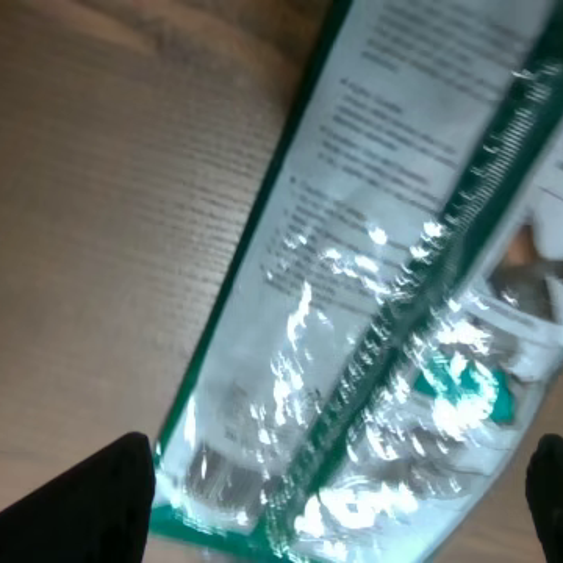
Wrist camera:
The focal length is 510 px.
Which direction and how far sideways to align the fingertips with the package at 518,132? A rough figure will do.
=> Around 6 centimeters right.
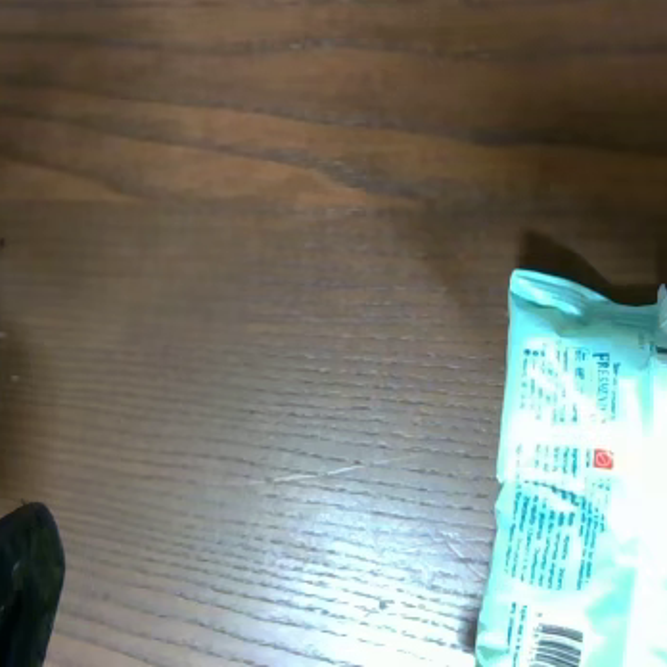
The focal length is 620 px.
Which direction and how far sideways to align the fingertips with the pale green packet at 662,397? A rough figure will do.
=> Around 7 centimeters right.
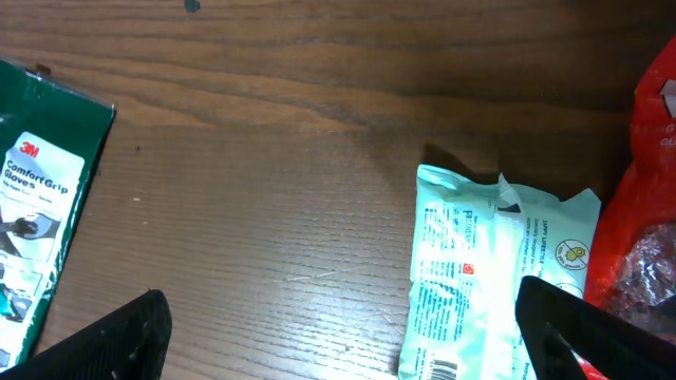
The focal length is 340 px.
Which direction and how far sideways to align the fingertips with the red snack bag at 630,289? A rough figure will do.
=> Around 13 centimeters right.
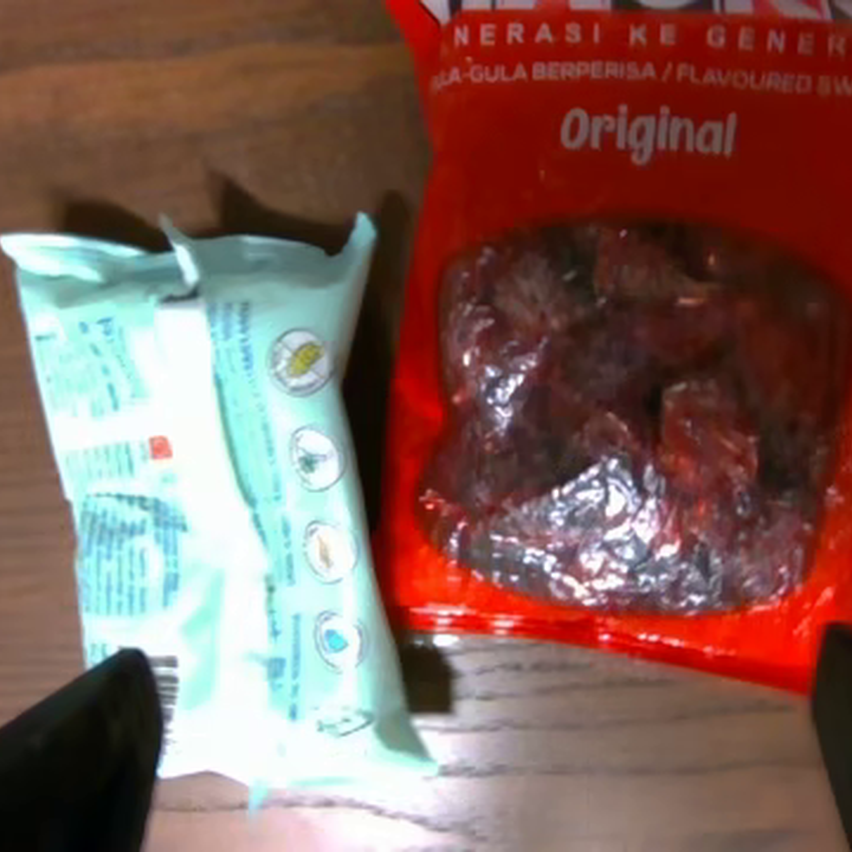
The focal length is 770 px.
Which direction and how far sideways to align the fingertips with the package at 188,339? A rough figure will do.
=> Around 6 centimeters left.
